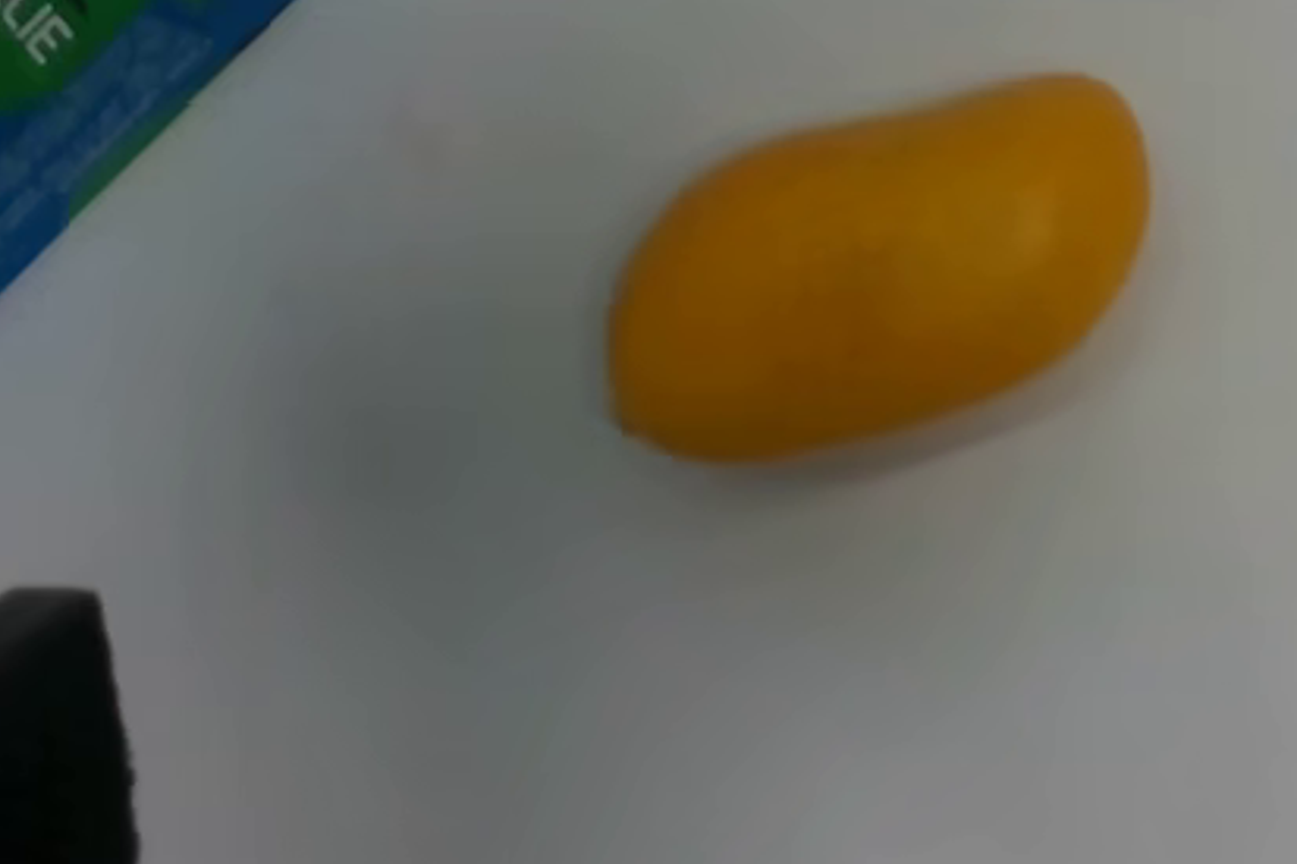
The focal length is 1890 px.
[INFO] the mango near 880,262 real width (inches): 2.5
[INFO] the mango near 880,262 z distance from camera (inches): 14.2
